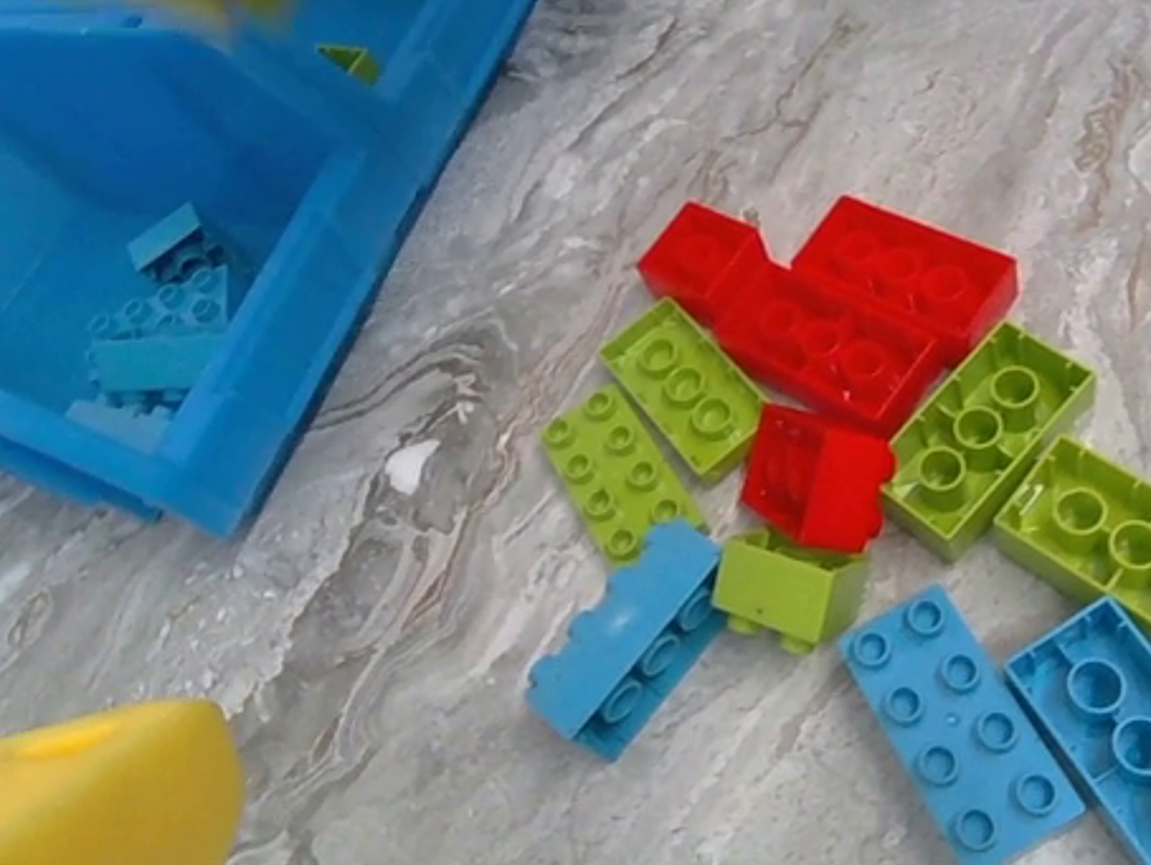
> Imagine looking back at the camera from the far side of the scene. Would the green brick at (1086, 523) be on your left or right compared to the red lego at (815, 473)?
Left
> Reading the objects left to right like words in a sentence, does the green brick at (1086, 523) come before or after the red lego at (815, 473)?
After
